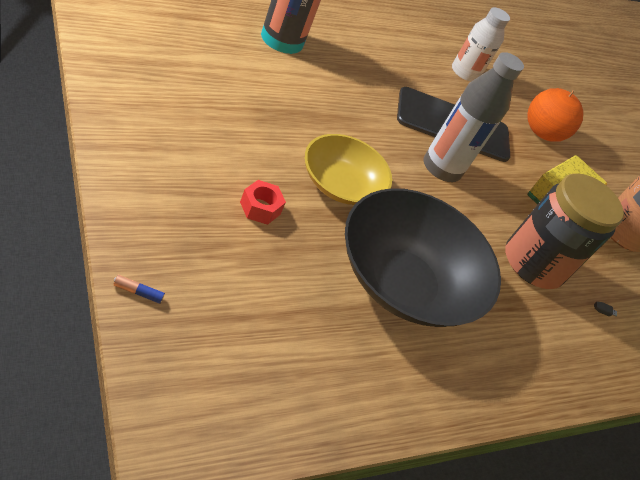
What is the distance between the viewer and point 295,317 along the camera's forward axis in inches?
26.01

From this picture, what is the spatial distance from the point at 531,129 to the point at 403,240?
341 mm

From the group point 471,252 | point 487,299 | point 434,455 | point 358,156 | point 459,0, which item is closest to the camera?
point 434,455

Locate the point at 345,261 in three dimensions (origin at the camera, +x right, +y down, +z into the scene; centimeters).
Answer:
(2.6, 2.2, 72.5)

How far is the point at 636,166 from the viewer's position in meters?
1.03

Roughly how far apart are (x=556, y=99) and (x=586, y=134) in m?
0.12

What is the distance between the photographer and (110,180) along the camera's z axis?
690 millimetres

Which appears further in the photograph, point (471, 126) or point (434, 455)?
point (471, 126)

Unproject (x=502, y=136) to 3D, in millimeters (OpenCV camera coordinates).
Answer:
(246, -140, 947)

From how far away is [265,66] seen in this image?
886 mm

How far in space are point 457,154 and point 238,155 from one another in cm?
25.8

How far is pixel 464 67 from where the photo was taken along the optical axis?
1.01m

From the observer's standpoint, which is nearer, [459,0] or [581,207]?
[581,207]

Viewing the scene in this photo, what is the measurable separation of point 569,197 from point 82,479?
2.837 feet

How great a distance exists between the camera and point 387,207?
0.75m

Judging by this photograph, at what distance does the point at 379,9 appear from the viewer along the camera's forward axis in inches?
42.00

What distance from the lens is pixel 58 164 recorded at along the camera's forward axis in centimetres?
150.0

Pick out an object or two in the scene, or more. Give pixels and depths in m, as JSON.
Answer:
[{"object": "bottle", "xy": [481, 45], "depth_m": 0.979}]
